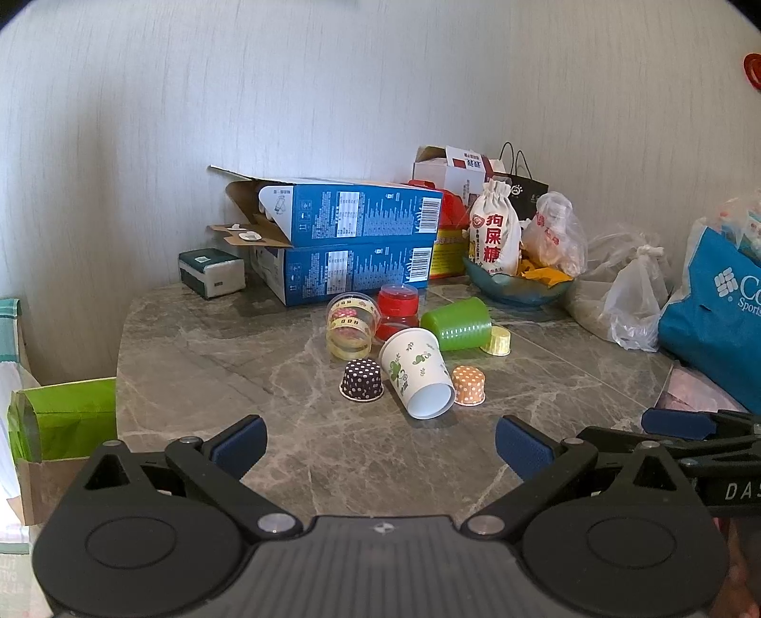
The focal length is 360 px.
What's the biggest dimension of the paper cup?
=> approximately 10.1 centimetres
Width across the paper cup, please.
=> approximately 5.9 centimetres
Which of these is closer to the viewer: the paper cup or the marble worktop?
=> the paper cup
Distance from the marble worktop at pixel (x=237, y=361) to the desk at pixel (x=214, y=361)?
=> approximately 3.2 centimetres
